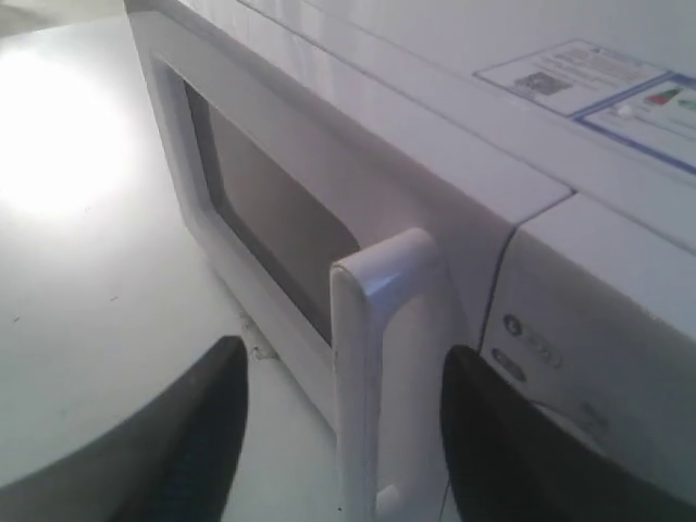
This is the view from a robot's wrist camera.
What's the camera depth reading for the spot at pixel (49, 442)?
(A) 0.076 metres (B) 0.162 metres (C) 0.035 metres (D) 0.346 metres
D

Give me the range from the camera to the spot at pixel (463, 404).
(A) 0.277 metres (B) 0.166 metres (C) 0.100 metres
C

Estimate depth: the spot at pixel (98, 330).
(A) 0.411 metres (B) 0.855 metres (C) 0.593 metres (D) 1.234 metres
A

